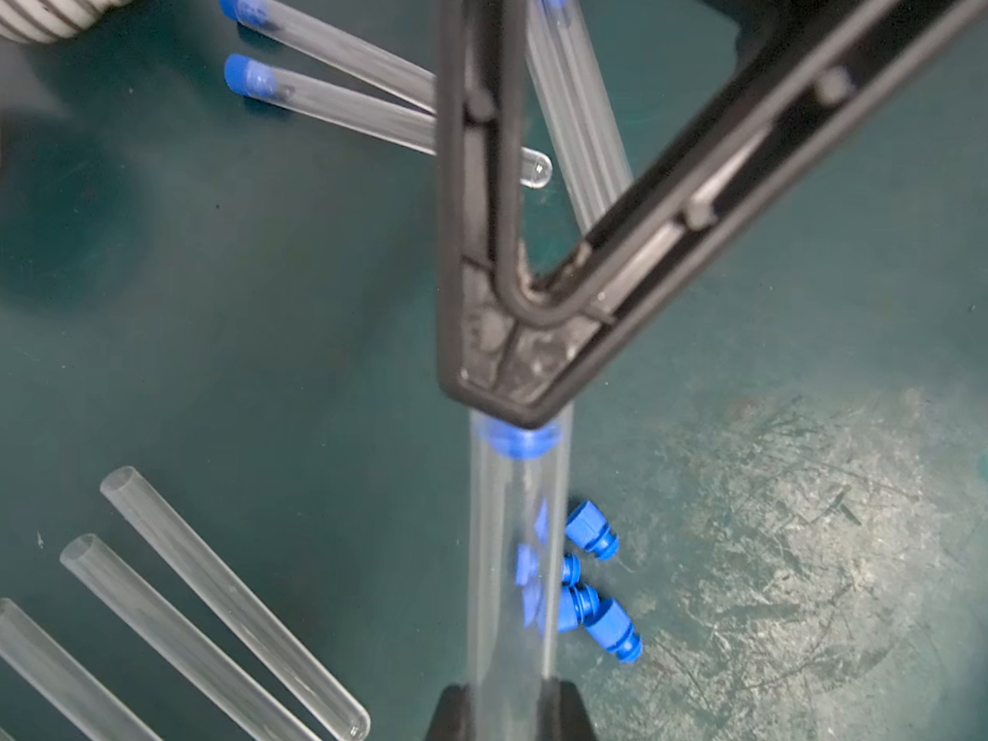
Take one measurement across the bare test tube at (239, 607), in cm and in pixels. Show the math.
Physical span ≈ 15.5 cm
Edges: (111, 473), (364, 738)
Span in pixels = √((364 − 111)² + (738 − 473)²) = 366 px
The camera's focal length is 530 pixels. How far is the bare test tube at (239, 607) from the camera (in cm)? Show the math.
Depth = focal length × physical span ÷ span in pixels = 530 × 15.5 ÷ 366 = 22.4 cm
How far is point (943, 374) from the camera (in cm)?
21.4
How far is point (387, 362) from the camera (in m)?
0.232
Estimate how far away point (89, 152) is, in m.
0.256
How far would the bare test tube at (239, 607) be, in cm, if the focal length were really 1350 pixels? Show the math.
Depth = focal length × physical span ÷ span in pixels = 1350 × 15.5 ÷ 366 = 57.2 cm
